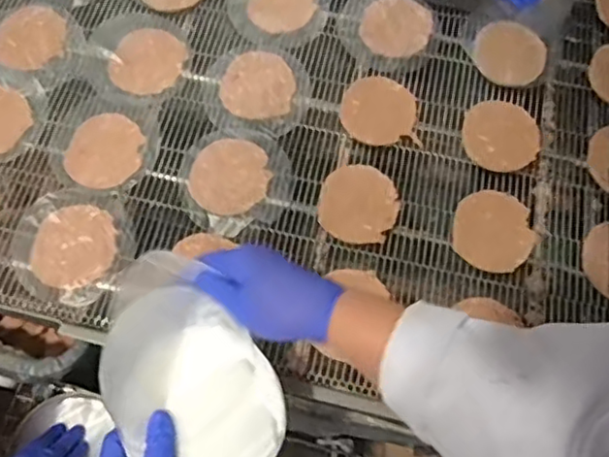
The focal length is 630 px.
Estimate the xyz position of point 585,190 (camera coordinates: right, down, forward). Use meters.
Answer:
(0.305, -0.043, 0.700)

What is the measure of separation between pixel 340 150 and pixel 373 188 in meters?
0.06

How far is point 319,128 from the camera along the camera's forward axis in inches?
27.65

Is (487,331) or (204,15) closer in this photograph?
(487,331)

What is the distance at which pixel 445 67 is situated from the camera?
2.421 ft

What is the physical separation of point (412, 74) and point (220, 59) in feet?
0.74

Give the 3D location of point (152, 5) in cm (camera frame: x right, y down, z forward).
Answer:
(-18.5, -27.1, 74.0)

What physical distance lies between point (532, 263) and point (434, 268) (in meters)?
0.10

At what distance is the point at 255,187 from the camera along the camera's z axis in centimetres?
66.6

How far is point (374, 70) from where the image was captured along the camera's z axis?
0.73 metres

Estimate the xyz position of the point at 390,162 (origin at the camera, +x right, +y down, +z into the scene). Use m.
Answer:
(0.093, -0.073, 0.688)

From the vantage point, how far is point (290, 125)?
696mm

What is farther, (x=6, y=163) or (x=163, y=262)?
(x=6, y=163)

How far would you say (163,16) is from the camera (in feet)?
2.41

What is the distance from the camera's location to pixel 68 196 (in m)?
0.65

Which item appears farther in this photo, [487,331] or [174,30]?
[174,30]

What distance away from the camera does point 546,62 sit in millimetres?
751

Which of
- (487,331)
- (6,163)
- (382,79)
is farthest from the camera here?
(382,79)

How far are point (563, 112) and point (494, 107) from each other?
9.3 cm

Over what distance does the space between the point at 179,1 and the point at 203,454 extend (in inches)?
20.44

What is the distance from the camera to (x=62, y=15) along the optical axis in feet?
2.39

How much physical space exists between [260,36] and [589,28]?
0.41 m

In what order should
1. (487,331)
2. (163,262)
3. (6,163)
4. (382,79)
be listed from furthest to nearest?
(382,79) → (6,163) → (163,262) → (487,331)
